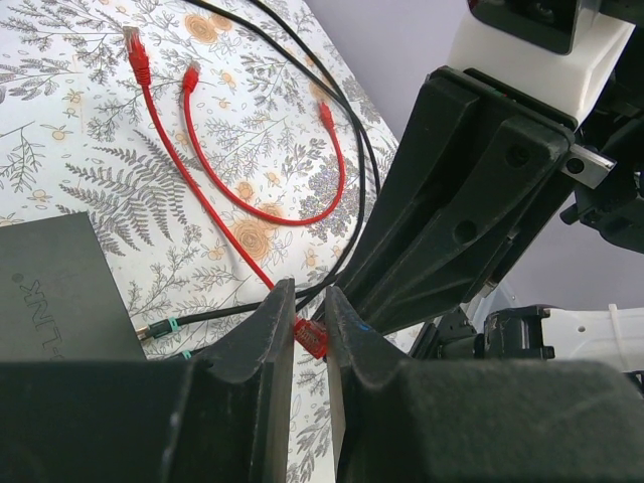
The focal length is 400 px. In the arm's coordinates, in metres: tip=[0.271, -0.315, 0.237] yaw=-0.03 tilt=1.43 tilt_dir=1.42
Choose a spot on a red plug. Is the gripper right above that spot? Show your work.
Red plug: pixel (309, 334)
Spot straight below the gripper: (132, 375)
Gap right in the picture ~ 0.015 m
Gap up in the picture ~ -0.009 m (as if seen from straight overhead; perspective puts the point's pixel above the landing spot)
Picture right, in the arm's axes = (cos(yaw), sin(yaw)) = (cos(-0.03), sin(-0.03)) = (1.000, -0.030)
Picture up, in the arm's axes = (-sin(yaw), cos(yaw)) = (0.030, 1.000)
Move = gap right * picture right + gap up * picture up = 0.015 * (1.000, -0.030) + (-0.009) * (0.030, 1.000) = (0.015, -0.009) m
New position = tip + move = (0.271, -0.315) + (0.015, -0.009) = (0.286, -0.324) m
Distance to move = sqrt(0.015**2 + (-0.009)**2) = 0.017 m
Lined up (within 0.02 m)? 0.017 < 0.02, so yes
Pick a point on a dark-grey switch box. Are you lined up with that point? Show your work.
Dark-grey switch box: pixel (63, 311)
Spot straight below the gripper: (132, 375)
Gap right in the picture ~ -0.059 m
Gap up in the picture ~ 0.030 m
Picture right, in the arm's axes = (cos(yaw), sin(yaw)) = (cos(-0.03), sin(-0.03)) = (1.000, -0.030)
Picture up, in the arm's axes = (-sin(yaw), cos(yaw)) = (0.030, 1.000)
Move = gap right * picture right + gap up * picture up = -0.059 * (1.000, -0.030) + 0.030 * (0.030, 1.000) = (-0.058, 0.032) m
New position = tip + move = (0.271, -0.315) + (-0.058, 0.032) = (0.213, -0.283) m
Distance to move = sqrt((-0.058)**2 + 0.032**2) = 0.066 m
Lined up (within 0.02 m)? 0.066 >= 0.02, so no
